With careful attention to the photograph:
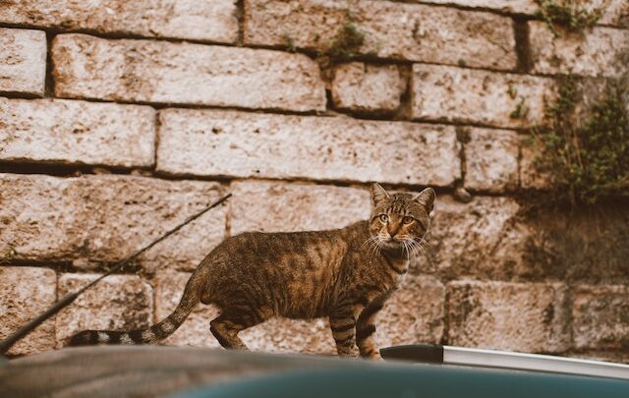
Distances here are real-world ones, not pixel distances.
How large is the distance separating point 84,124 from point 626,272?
10.8 ft

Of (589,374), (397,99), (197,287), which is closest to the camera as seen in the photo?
(589,374)

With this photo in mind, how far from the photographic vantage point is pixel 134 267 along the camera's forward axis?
5.00 meters

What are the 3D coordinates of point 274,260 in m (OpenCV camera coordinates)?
(-0.19, 0.29, 4.44)

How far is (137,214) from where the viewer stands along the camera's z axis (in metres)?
5.01

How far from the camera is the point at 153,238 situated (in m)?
5.02

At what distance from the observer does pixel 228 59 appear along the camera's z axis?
5.23m

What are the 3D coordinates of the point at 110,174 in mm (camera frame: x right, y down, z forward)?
(-1090, -131, 5023)

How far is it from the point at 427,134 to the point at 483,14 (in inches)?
33.5

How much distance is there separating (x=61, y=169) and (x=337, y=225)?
152 cm

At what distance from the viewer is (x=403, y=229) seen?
4.58m

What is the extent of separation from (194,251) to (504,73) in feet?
7.07

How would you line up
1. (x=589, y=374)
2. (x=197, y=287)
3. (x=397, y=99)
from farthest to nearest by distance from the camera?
(x=397, y=99) → (x=197, y=287) → (x=589, y=374)

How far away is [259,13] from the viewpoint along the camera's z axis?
209 inches

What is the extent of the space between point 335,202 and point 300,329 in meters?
0.73

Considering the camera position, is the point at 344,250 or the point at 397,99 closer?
the point at 344,250

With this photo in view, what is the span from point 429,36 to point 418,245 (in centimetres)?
145

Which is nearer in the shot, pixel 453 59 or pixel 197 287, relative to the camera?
pixel 197 287

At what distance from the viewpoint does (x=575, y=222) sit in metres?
5.63

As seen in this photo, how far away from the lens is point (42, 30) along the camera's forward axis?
197 inches

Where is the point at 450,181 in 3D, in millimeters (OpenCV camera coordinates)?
(792, -103, 5465)

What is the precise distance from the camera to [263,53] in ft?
17.3

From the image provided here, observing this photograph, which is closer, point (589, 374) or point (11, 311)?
point (589, 374)
